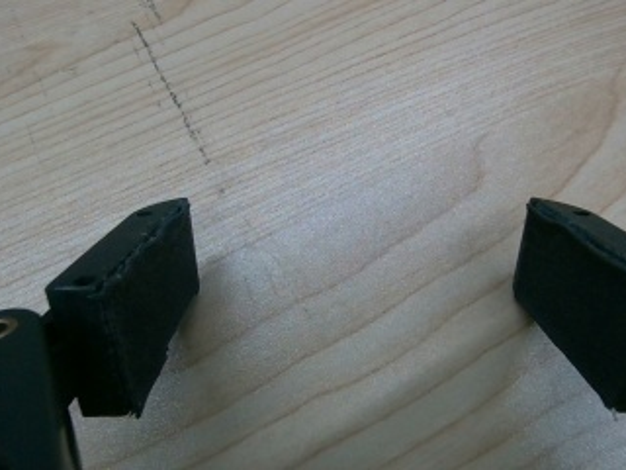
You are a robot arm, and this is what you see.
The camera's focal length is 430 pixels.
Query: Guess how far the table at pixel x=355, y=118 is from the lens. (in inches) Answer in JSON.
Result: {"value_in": 4.8}
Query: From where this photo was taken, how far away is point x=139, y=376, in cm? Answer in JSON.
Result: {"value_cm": 7.1}
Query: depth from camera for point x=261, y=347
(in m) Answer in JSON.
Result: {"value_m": 0.096}
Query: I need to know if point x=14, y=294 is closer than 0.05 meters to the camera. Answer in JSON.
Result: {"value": false}
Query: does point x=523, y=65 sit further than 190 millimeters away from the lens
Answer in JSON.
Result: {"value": false}
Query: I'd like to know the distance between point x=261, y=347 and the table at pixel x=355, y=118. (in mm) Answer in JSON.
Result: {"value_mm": 69}
